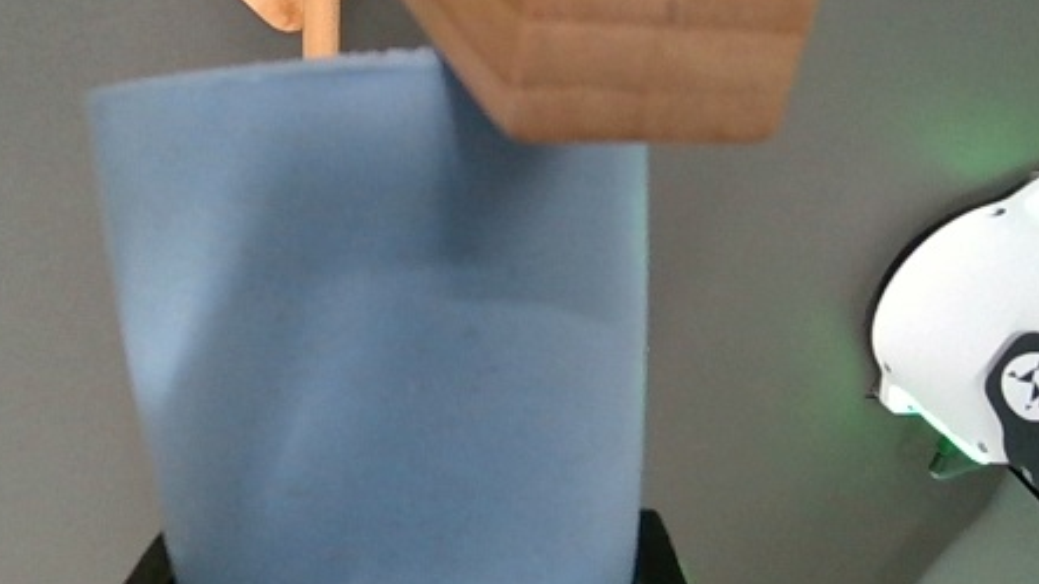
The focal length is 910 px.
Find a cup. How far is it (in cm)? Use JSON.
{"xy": [383, 301], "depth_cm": 10.3}
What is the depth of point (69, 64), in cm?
38.6
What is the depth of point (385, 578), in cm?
11.5
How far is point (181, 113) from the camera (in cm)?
9.8
